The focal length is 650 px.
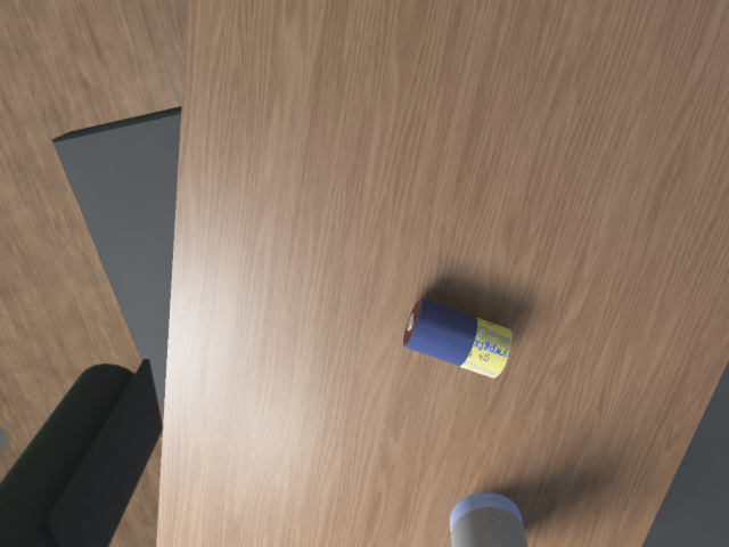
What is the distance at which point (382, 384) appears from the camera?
1.463ft

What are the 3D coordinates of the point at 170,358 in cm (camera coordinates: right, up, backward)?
(-13.4, -5.9, -44.6)

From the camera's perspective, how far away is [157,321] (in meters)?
0.44

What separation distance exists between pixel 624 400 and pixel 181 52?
3.430 ft

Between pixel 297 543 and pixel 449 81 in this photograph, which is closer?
pixel 449 81

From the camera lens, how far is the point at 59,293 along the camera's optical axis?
4.644ft

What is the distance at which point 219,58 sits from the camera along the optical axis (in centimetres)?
36.5

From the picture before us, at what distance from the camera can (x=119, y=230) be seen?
0.41 meters

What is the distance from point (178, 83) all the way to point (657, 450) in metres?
1.07

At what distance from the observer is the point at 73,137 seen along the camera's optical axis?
38.8cm

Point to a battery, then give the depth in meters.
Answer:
(458, 339), 0.393 meters

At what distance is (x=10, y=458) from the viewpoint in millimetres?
1608

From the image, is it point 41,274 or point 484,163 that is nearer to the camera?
point 484,163

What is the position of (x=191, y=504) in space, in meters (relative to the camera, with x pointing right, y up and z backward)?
(-0.133, -0.178, -0.498)

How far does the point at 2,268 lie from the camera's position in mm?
1398

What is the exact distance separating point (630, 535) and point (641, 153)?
0.961 ft

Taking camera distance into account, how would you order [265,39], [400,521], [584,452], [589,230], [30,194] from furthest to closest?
[30,194]
[400,521]
[584,452]
[589,230]
[265,39]

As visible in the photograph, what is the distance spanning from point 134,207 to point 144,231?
1.6 centimetres
